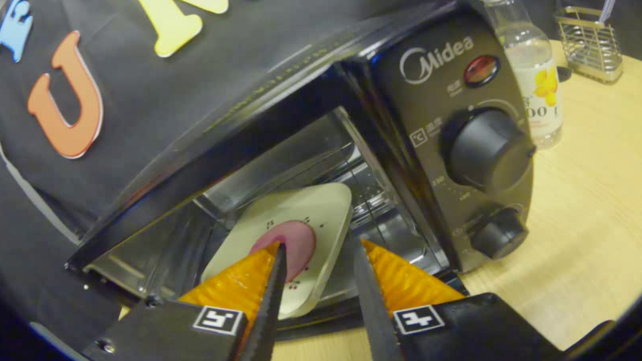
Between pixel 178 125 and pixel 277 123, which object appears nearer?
pixel 277 123

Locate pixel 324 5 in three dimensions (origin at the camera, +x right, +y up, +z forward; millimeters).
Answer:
(8, 361, 365)

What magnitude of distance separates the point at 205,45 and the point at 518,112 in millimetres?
500

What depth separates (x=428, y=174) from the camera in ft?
0.33

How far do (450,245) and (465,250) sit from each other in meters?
0.02

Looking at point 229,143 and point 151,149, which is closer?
point 229,143

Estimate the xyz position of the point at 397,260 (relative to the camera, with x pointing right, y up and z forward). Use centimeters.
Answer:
(3.8, -4.8, 12.1)

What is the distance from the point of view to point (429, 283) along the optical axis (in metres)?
0.10

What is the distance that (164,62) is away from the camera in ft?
1.29

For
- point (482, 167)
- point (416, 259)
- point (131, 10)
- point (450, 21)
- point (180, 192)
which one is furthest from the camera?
point (131, 10)

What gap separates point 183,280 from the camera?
239 millimetres

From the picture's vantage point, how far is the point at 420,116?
0.08 meters

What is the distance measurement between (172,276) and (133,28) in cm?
54.8

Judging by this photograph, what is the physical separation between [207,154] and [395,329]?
10.1cm

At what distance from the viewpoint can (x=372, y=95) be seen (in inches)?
3.14

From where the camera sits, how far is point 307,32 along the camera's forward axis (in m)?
0.39

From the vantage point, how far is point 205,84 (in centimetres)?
43.1

